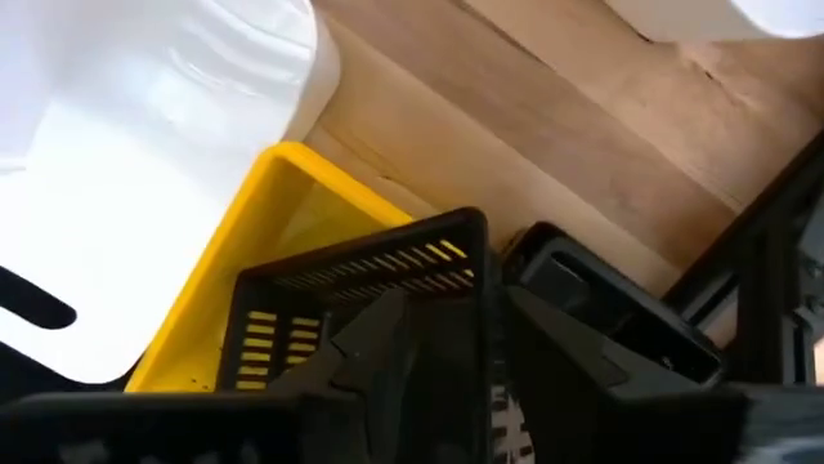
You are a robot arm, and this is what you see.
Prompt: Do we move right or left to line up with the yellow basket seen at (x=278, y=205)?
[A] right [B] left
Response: [B]

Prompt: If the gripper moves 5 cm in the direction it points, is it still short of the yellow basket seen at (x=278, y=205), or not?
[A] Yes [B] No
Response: [A]

